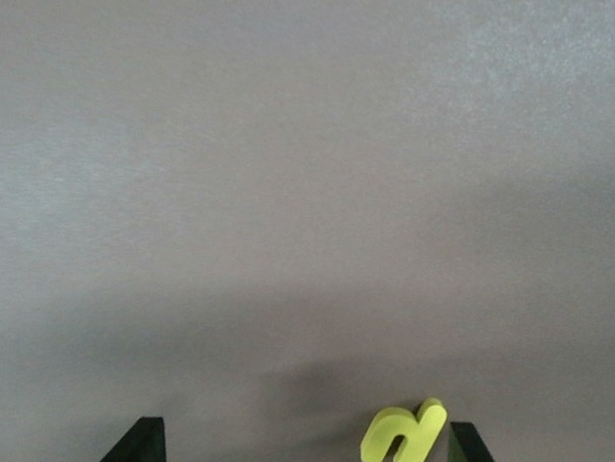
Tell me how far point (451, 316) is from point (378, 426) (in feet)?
0.163

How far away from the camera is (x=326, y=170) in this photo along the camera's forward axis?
0.579 ft

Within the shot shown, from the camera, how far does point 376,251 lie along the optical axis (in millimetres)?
177

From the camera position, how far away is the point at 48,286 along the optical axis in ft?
0.630

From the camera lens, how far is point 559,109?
0.543ft

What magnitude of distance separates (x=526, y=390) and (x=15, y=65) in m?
0.225

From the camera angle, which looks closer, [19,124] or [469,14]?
[469,14]

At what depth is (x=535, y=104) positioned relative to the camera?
0.166 metres

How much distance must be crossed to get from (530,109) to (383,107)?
51 millimetres

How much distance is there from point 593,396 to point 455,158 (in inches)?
4.11

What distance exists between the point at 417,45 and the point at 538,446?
15.7 cm

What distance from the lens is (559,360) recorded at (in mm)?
172

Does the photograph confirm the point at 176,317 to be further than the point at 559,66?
Yes

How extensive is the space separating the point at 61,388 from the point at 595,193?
0.716 ft

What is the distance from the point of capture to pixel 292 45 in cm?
17.5

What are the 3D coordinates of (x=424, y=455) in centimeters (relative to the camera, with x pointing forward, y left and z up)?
(17.3, -4.4, -8.4)

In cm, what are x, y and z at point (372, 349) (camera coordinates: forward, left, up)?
(18.0, -2.5, -4.5)

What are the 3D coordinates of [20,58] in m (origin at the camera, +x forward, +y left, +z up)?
(0.185, 0.104, 0.062)

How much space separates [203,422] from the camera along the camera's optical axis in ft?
0.622

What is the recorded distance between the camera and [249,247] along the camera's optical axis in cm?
18.2
